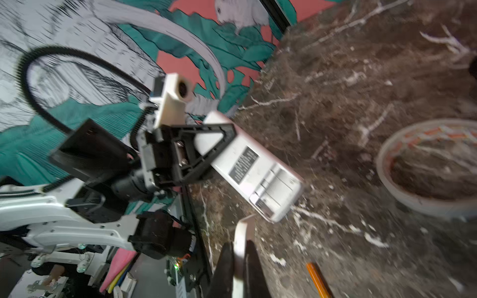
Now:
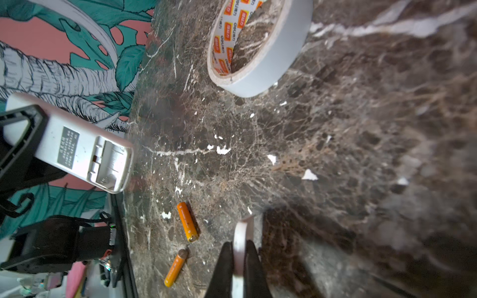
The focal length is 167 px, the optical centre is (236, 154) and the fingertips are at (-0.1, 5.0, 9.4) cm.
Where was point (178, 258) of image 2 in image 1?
out of view
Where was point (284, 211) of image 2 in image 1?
out of view
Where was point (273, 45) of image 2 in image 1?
out of view
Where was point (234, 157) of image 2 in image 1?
[395, 256]
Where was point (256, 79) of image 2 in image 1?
[450, 213]
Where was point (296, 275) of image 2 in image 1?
out of view
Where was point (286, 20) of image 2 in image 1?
out of view
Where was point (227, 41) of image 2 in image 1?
[394, 152]
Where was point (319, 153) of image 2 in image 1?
out of view
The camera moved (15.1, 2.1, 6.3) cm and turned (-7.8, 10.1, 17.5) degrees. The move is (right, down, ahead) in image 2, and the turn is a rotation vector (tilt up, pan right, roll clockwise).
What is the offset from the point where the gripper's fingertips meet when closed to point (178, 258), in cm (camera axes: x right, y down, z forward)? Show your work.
In image 1: out of view, so can't triangulate
Depth ≈ 17.1 cm
Right of the camera ≈ -6.0 cm
Down from the camera ≈ 10.0 cm
Offset = (right, down, depth) − fingertips = (-6.0, 10.0, 17.1) − (-0.1, 5.0, 9.4) = (-5.9, 5.0, 7.7) cm
If I closed now, would that point be between the fingertips? no
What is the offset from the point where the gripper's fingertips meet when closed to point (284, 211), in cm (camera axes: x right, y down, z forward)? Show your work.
In image 1: out of view, so can't triangulate
Depth ≈ 10.4 cm
Right of the camera ≈ 2.9 cm
Down from the camera ≈ 3.3 cm
Offset = (right, down, depth) − fingertips = (2.9, 3.3, 10.4) − (-0.1, 5.0, 9.4) = (3.0, -1.7, 1.0) cm
If I closed now, would that point be between the fingertips? no
